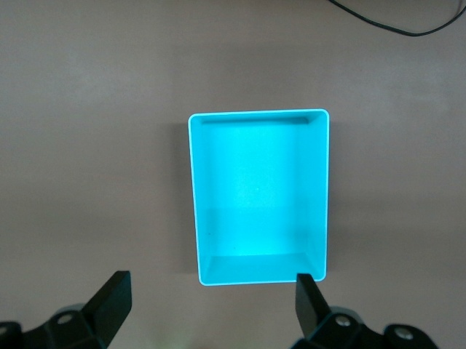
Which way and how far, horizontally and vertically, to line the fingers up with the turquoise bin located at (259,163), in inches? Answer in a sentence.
The planar move that aligns the end effector with the turquoise bin is 3 inches to the right and 1 inch up.
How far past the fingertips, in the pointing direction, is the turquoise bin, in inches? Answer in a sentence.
The approach-axis offset between the TCP and the turquoise bin is 17 inches.
